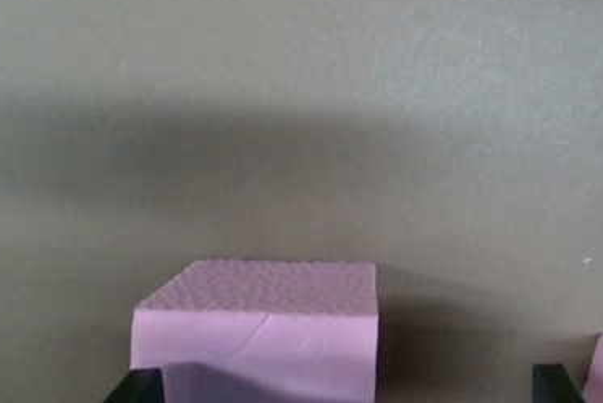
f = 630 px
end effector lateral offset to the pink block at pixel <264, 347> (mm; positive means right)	-20
